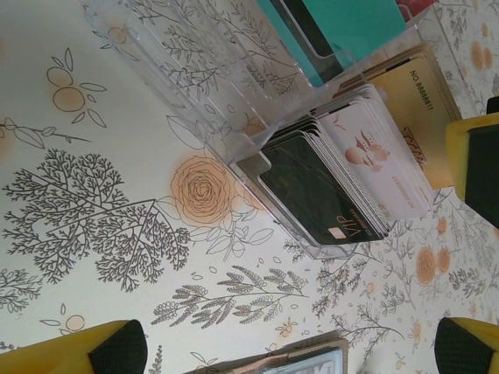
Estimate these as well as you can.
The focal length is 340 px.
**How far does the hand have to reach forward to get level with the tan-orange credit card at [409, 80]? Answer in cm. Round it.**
About 12cm

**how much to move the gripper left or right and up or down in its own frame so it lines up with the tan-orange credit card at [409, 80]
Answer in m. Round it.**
0.06m to the right, 0.06m up

